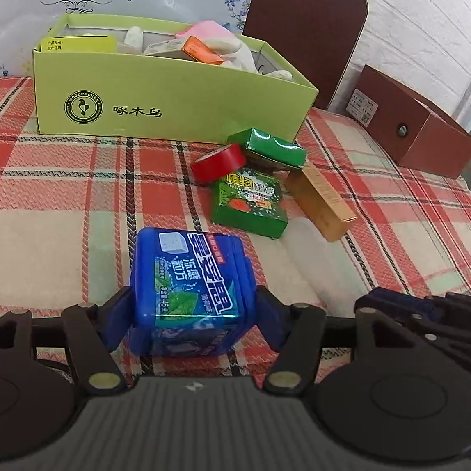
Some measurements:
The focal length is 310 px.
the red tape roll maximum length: 4.4 cm
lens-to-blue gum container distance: 13.1 cm
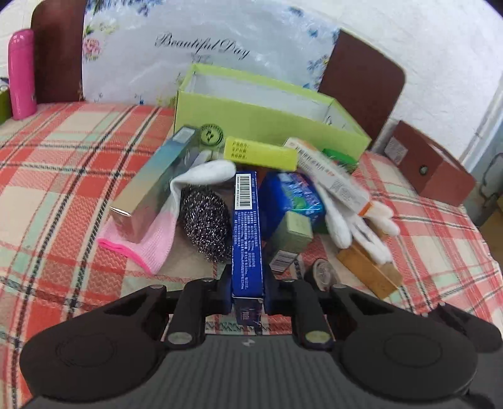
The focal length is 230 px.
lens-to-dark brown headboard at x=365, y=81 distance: 39.8 cm
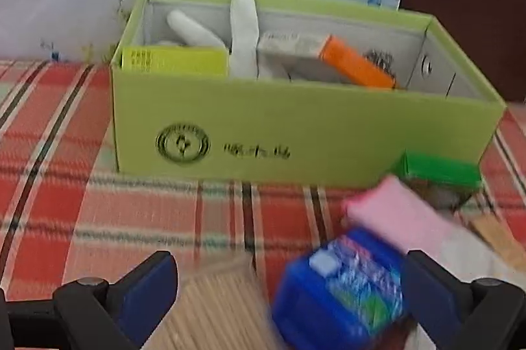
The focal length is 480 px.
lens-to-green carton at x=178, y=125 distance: 30.5 cm
